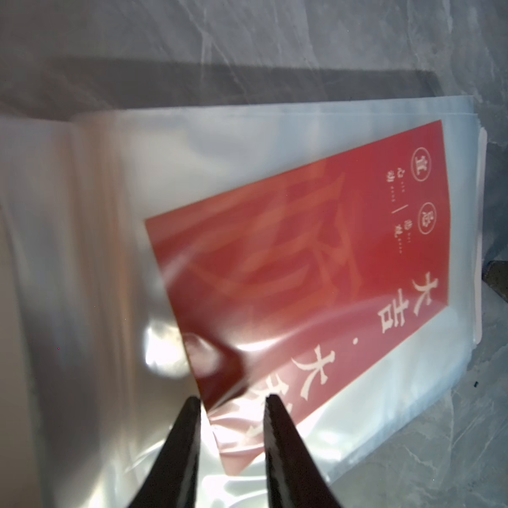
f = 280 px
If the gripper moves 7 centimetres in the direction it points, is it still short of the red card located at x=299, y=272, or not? No.
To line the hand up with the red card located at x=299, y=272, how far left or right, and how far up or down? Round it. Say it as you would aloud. Right: two centimetres and up: three centimetres.
